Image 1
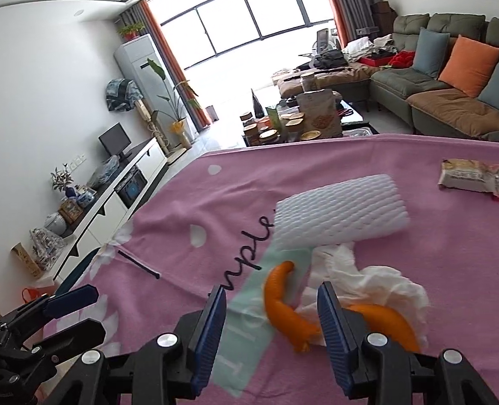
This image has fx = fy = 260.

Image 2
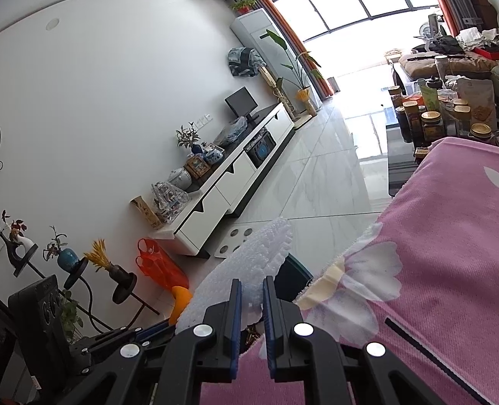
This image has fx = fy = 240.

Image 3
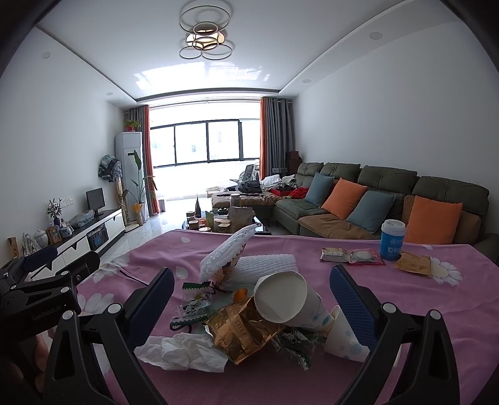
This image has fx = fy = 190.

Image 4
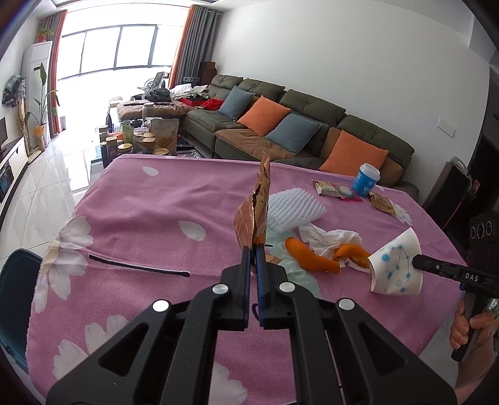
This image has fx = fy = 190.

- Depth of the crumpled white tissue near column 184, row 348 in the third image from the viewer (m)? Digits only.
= 0.14
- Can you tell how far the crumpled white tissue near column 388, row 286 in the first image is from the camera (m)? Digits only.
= 0.12
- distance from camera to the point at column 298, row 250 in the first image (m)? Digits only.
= 0.21
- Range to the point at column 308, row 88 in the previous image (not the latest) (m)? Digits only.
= 2.66
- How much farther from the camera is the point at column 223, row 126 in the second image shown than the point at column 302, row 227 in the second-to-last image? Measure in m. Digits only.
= 0.62
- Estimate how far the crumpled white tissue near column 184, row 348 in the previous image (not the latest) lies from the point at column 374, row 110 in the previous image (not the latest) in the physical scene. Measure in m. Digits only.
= 2.19
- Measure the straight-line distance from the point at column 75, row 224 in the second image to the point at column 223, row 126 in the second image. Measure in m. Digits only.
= 1.63
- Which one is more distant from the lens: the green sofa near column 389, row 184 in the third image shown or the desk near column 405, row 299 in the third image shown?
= green sofa
